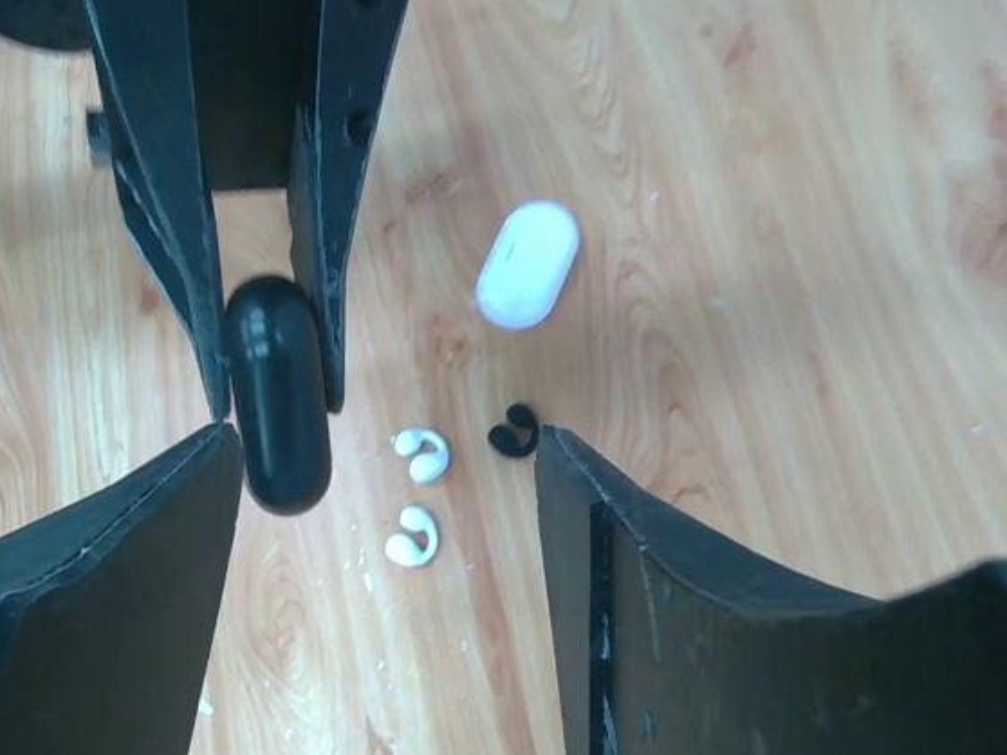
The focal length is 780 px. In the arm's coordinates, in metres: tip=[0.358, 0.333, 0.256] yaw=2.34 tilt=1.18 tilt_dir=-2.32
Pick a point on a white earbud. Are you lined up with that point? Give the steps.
White earbud: at (403, 549)
Spot straight below the gripper: (460, 534)
Error right in the image ≈ -0.027 m
Error up in the image ≈ -0.006 m
Image right, in the arm's axes = (cos(yaw), sin(yaw)) = (cos(2.34), sin(2.34)) = (-0.696, 0.718)
Image up, in the arm's axes = (-sin(yaw), cos(yaw)) = (-0.718, -0.696)
Move = error right * image right + error up * image up = -0.027 * (-0.696, 0.718) + (-0.006) * (-0.718, -0.696) = (0.023, -0.015) m
Target = tip + move = (0.358, 0.333) + (0.023, -0.015) = (0.381, 0.318) m
Distance to move = sqrt(0.023^2 + (-0.015)^2) = 0.027 m
Lined up (within 0.02 m)? 0.027 >= 0.02, so no
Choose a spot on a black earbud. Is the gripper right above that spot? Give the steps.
Black earbud: at (515, 445)
Spot straight below the gripper: (460, 534)
Error right in the image ≈ 0.028 m
Error up in the image ≈ 0.041 m
Image right, in the arm's axes = (cos(yaw), sin(yaw)) = (cos(2.34), sin(2.34)) = (-0.696, 0.718)
Image up, in the arm's axes = (-sin(yaw), cos(yaw)) = (-0.718, -0.696)
Move = error right * image right + error up * image up = 0.028 * (-0.696, 0.718) + 0.041 * (-0.718, -0.696) = (-0.049, -0.008) m
Target = tip + move = (0.358, 0.333) + (-0.049, -0.008) = (0.309, 0.325) m
Distance to move = sqrt((-0.049)^2 + (-0.008)^2) = 0.050 m
Lined up (within 0.02 m)? 0.050 >= 0.02, so no
